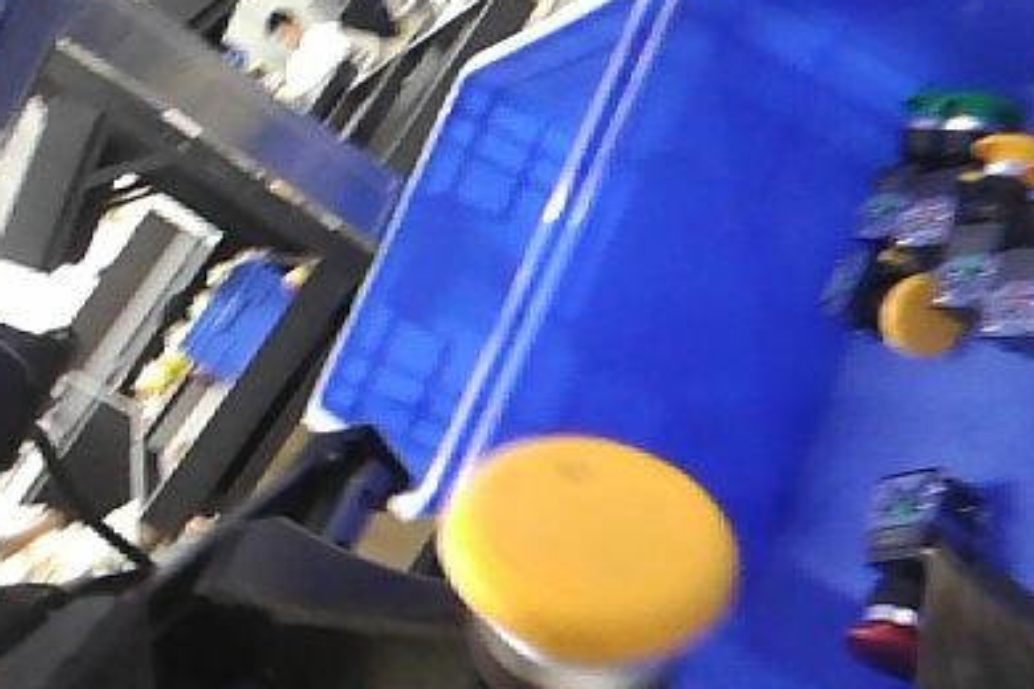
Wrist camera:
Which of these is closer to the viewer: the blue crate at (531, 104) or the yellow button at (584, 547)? the yellow button
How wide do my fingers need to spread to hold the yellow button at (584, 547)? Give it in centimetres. 3.8 cm
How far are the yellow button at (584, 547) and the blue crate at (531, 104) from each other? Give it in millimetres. 912 mm
